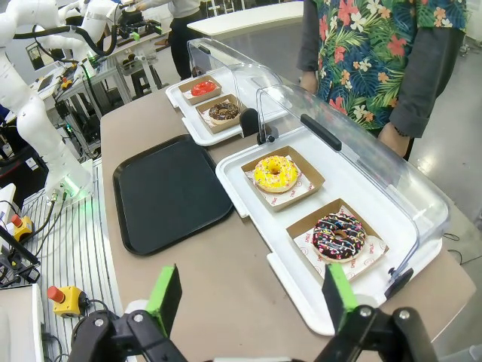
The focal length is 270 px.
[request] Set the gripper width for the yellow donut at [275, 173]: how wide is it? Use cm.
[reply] 9.3 cm.
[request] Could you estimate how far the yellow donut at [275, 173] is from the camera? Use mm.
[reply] 583 mm.
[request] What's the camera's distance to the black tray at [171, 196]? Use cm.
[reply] 62.7 cm.
